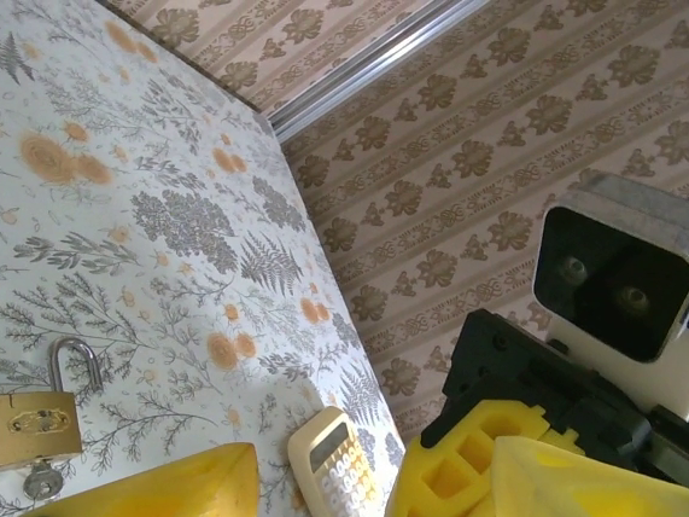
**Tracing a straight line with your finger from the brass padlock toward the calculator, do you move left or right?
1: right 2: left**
1

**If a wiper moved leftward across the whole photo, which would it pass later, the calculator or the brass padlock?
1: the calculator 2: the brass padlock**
2

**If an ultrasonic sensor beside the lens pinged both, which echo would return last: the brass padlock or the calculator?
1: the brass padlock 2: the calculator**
2

